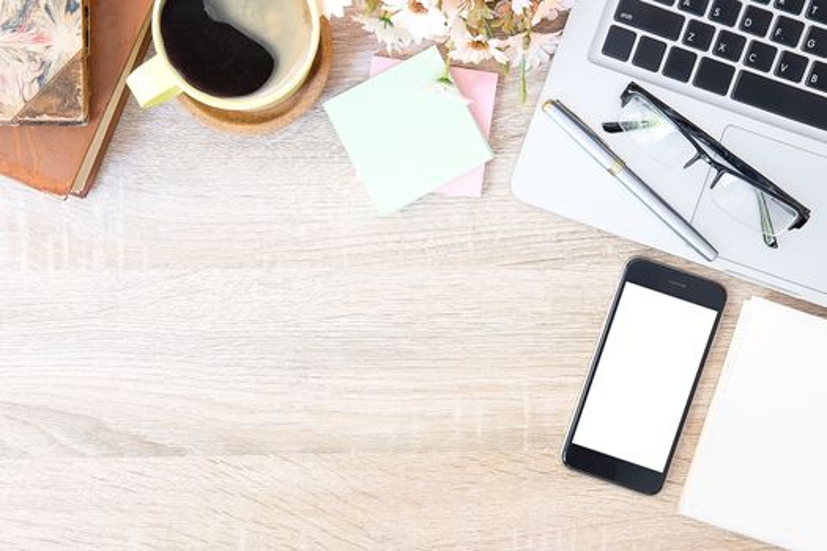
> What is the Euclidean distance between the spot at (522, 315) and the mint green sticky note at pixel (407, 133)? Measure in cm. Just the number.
13.2
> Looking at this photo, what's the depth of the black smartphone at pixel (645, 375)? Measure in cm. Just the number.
87.3
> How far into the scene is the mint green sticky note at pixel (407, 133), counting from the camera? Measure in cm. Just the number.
86.7
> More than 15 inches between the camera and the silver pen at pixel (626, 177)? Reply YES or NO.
YES.
